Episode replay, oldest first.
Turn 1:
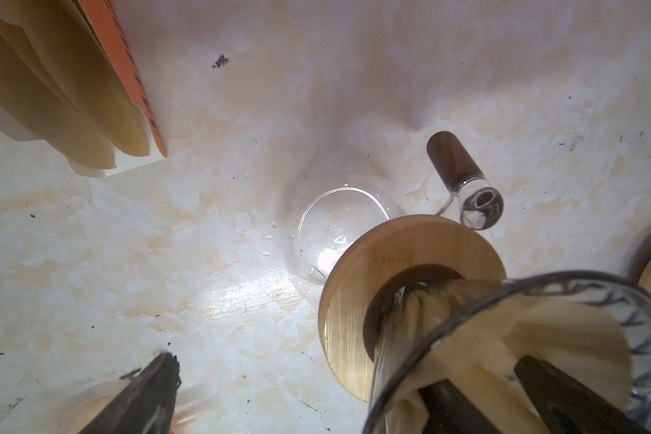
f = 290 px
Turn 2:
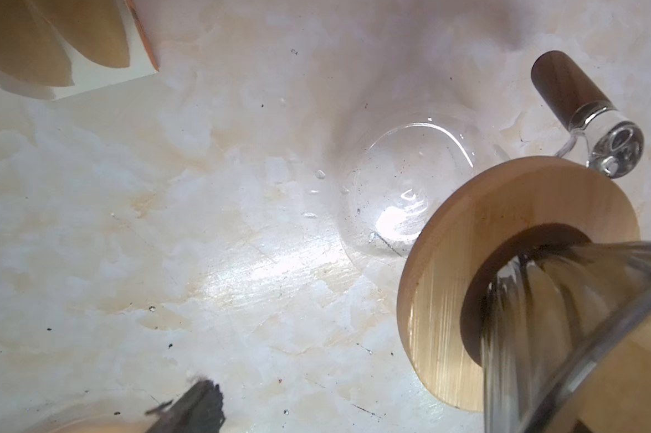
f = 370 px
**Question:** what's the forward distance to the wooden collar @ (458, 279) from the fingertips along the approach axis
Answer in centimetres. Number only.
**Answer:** 3.9

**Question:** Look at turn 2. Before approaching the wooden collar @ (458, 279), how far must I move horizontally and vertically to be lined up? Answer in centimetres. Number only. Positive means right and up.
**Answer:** +3.4, +0.7

